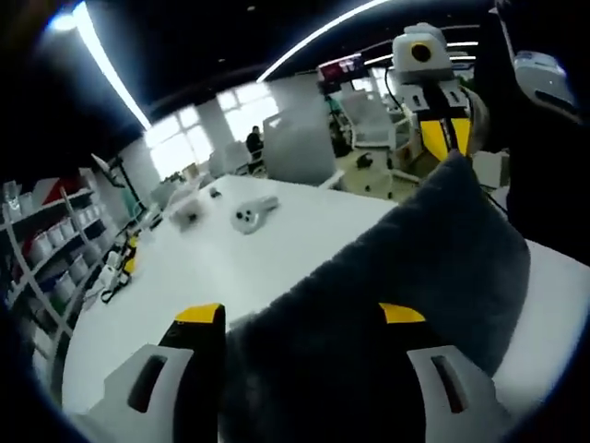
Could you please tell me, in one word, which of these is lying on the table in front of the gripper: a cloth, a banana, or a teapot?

Cloth

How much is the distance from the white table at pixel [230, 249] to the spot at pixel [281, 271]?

16 cm

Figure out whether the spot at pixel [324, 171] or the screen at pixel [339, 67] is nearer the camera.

the spot at pixel [324, 171]

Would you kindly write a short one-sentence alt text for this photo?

A fisheye view of a gripper with yellow-tipped fingers over a dark cloth on a white table in an office-like room.

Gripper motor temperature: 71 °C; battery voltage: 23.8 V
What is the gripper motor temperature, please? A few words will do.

It is 71 °C.

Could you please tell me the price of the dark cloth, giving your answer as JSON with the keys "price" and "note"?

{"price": null, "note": "The price can't be told from the photo."}

